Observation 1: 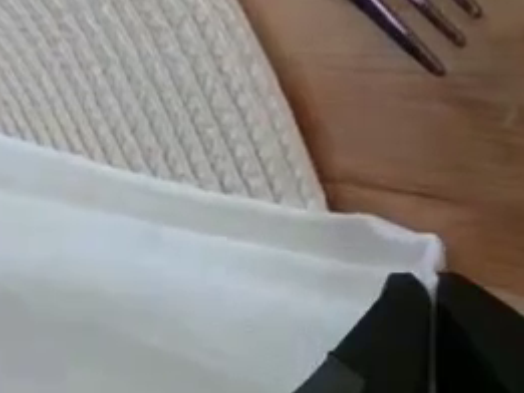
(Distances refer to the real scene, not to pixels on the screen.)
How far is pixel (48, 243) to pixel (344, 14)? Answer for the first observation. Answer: 10.1 cm
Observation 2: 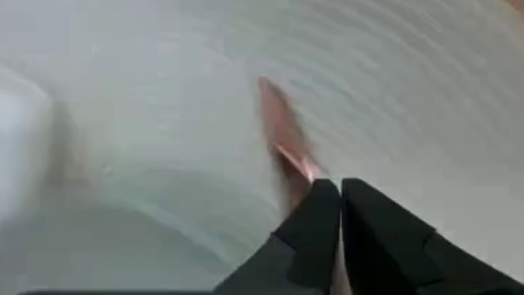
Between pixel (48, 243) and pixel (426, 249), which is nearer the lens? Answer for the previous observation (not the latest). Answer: pixel (426, 249)
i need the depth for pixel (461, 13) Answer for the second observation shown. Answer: 13.1 cm
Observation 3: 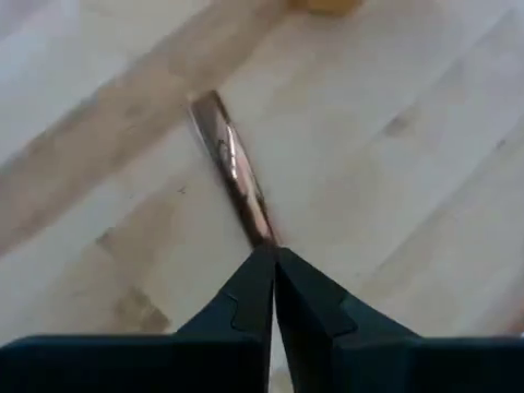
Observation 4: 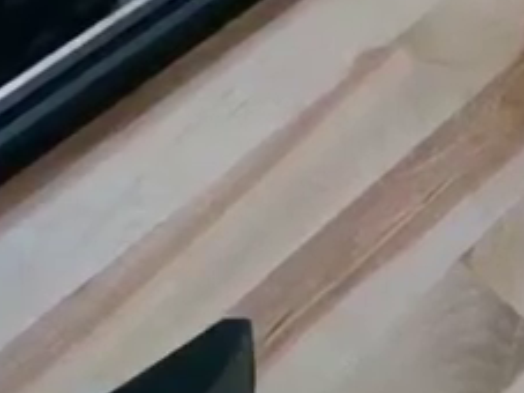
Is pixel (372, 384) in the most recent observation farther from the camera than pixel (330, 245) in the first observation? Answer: yes
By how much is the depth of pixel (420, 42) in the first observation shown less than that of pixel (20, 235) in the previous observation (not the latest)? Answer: 2.8 cm
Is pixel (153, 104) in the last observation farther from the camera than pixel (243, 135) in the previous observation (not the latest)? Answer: yes
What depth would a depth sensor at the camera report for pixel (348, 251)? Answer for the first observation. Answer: 12.2 cm
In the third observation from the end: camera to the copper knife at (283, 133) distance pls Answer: 16.8 cm
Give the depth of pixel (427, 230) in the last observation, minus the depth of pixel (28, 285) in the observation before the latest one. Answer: 15.9 cm
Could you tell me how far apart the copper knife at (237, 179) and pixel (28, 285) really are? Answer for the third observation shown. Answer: 9.4 cm
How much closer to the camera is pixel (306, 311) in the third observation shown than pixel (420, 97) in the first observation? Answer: 3.6 cm
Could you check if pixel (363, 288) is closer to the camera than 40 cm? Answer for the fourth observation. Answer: yes
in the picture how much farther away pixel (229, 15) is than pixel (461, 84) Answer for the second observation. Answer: 3.0 cm
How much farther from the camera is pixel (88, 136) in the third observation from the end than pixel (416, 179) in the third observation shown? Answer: 3.6 cm
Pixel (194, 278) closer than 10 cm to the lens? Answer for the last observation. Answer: no
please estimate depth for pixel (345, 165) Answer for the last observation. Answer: 30.8 cm
